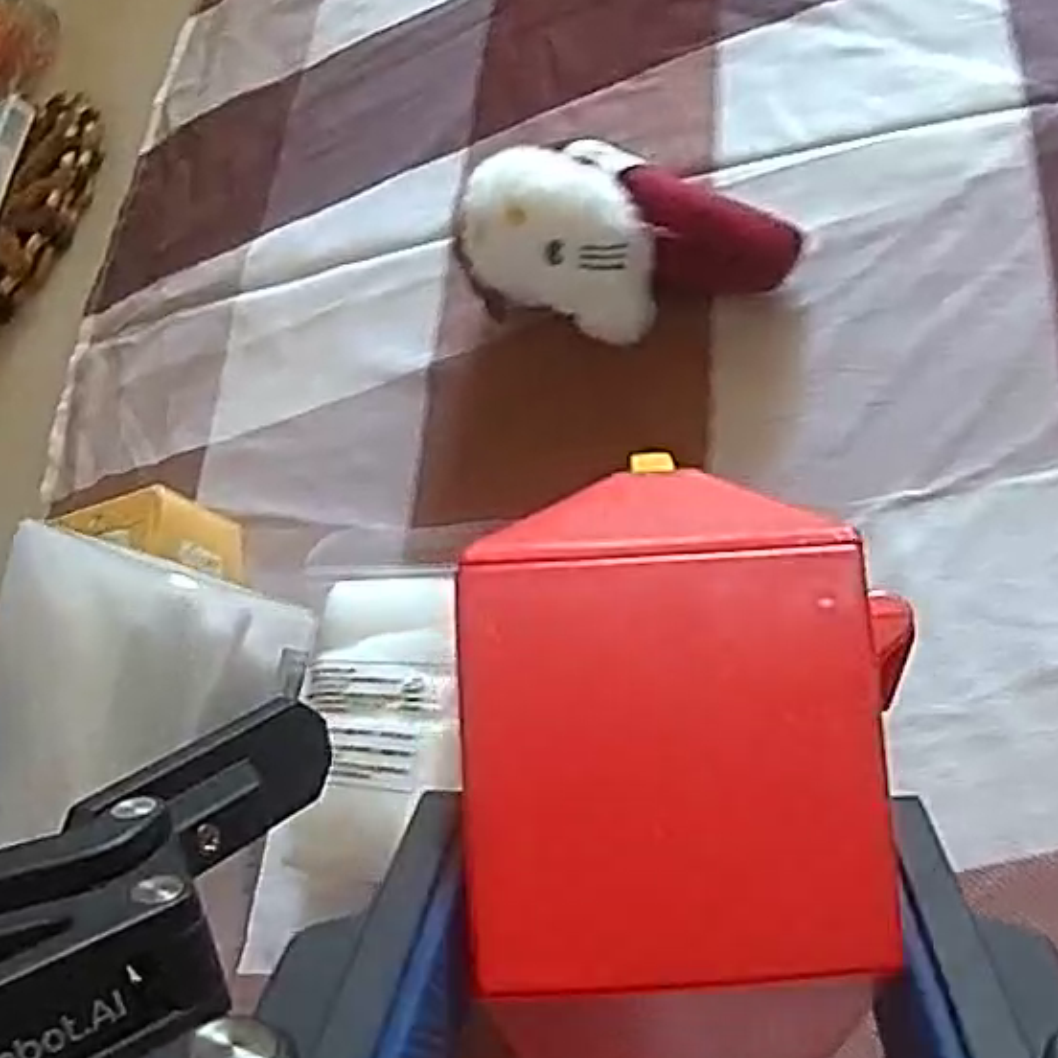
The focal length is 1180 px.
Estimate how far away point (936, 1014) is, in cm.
8.5
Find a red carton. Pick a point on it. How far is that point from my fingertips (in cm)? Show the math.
Where the fingertips would meet: pixel (674, 834), depth ~ 12.9 cm
Red carton: pixel (671, 777), depth ~ 10.1 cm
Forward = object depth - fingertip depth = 10.1 - 12.9 = -2.8 cm
Right of the fingertips ~ 0.0 cm
Down from the fingertips ~ -1.3 cm
Total distance = sqrt(forward**2 + right**2 + down**2) = sqrt((-2.8)**2 + 0.0**2 + (-1.3)**2) = 3.1 cm
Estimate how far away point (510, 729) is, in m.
0.10
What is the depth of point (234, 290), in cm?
47.7
